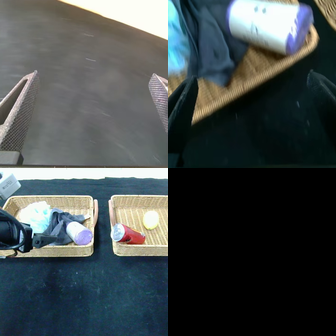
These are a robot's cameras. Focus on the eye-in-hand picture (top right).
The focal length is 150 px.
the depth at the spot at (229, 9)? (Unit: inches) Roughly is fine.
Depth: 9 in.
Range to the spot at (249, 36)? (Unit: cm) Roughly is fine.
Maybe 23 cm.
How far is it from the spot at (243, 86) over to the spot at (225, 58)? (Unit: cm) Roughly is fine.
About 7 cm apart.
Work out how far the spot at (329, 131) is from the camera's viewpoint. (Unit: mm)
About 97 mm from the camera.
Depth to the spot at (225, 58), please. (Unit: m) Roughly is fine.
About 0.25 m from the camera.
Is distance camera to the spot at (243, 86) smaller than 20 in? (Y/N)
Y.
